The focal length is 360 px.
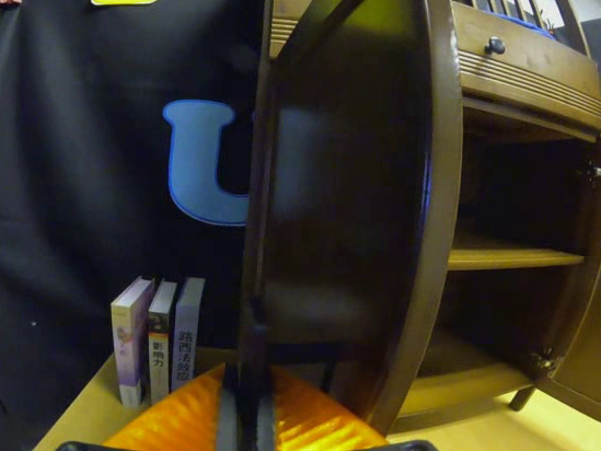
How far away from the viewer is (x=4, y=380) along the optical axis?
0.63m

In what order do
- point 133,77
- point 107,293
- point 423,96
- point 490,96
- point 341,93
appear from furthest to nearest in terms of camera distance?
point 107,293
point 133,77
point 490,96
point 341,93
point 423,96

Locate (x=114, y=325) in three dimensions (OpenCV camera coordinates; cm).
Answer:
(-28.3, 18.6, 47.3)

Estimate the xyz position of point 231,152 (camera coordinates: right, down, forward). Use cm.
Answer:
(-15.5, -18.9, 77.1)

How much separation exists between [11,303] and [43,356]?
0.659 feet

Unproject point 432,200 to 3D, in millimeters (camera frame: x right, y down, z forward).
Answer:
(33, -6, 84)

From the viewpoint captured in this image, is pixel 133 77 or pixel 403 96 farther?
pixel 133 77

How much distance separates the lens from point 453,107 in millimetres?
80

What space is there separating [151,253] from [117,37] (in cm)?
61.0

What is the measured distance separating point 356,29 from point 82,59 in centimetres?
81.6

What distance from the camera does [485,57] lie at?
0.36 metres

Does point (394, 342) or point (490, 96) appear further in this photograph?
point (490, 96)

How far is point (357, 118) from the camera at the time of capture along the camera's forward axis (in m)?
0.13

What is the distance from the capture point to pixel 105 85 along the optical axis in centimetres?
65.9

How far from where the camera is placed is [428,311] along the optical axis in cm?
8.9

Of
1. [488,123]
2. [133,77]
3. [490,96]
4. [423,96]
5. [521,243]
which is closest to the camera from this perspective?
[423,96]

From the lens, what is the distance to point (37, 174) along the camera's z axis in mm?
644

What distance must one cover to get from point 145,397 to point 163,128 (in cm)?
65.5

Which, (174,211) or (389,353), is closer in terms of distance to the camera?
(389,353)

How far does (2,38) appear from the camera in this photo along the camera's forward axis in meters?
0.50

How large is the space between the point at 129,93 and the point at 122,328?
585mm

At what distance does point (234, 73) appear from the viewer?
0.74 meters

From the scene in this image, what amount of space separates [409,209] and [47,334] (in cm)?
100.2
